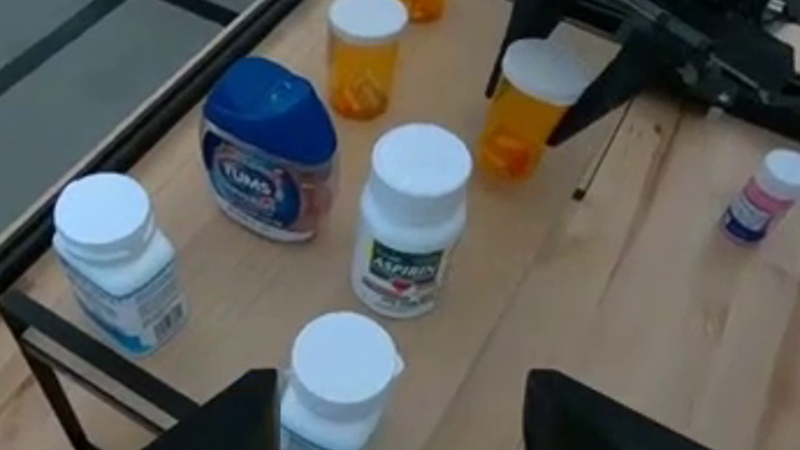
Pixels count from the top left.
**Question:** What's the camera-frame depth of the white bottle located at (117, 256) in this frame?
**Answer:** about 30.9 cm

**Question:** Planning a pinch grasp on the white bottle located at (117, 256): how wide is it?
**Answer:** about 4.5 cm

